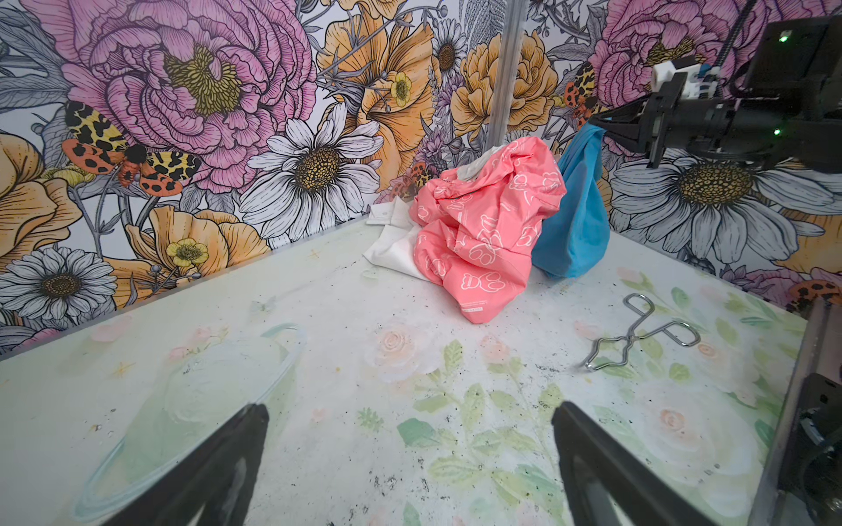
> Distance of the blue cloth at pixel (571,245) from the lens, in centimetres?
47.5 cm
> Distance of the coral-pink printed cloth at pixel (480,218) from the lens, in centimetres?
48.0 cm
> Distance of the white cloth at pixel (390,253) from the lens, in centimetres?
54.8 cm
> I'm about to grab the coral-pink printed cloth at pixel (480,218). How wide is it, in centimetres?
27.3 cm
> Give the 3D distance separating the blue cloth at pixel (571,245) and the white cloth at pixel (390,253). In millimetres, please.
306 mm
